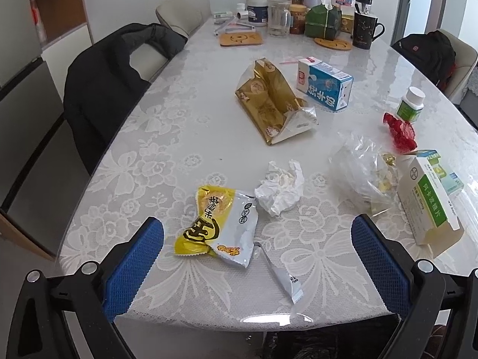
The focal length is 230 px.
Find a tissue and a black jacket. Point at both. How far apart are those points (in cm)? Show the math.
Tissue: pixel (278, 193), depth ≈ 25.2 cm
Black jacket: pixel (103, 88), depth ≈ 37.5 cm
Offset in the image plane ≈ 36.8 cm
Depth offset = 37.5 − 25.2 = 12.3 cm
Straight-line distance = √(offset in the image plane² + depth offset²) = √(36.8² + 12.3²) = 38.8 cm
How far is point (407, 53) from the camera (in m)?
0.888
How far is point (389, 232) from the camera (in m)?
0.235
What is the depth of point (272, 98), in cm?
38.4
